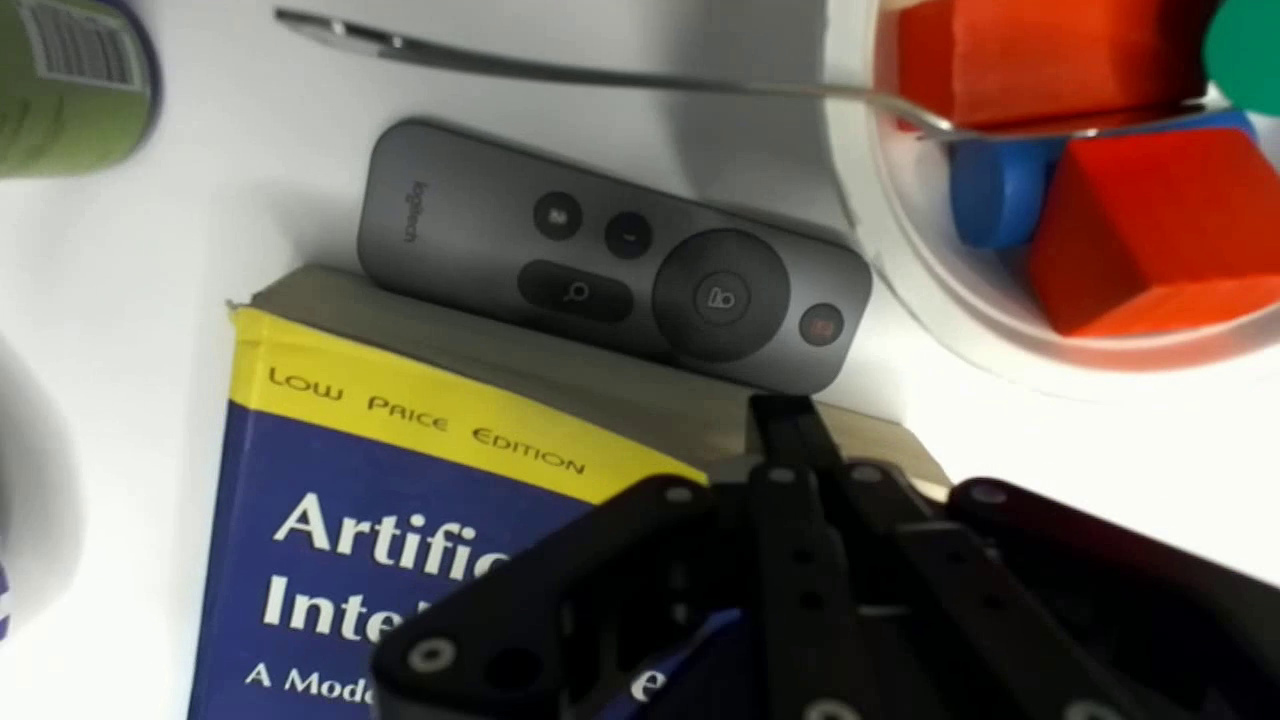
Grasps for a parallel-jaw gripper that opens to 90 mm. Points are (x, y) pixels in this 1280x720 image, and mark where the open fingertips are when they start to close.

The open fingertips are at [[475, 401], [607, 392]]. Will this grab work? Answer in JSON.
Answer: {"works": false, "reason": "finger_hits_object"}

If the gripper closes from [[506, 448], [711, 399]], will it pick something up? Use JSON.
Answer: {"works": false, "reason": "slips"}

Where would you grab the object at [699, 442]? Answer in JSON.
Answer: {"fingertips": [[588, 460], [618, 366]]}

